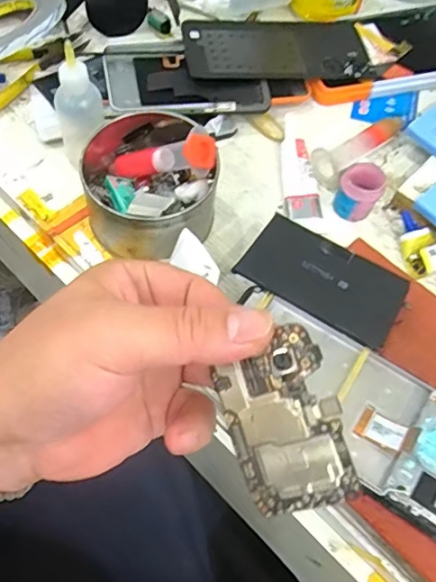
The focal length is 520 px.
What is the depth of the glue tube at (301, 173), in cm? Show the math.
Edge pixels: (289, 113), (304, 219)
Real size ≈ 8.3 cm
Apparent size = √((304 − 289)² + (219 − 113)²) = 107 px
Distance = focal length × real size / apparent size = 520 × 8.3 / 107 = 40.3 cm
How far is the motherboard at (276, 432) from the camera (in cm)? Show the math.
Edge pixels: (276, 327), (338, 502)
Real size ≈ 7.1 cm
Apparent size = √((338 − 276)² + (502 − 327)²) = 186 px
Distance = focal length × real size / apparent size = 520 × 7.1 / 186 = 19.8 cm
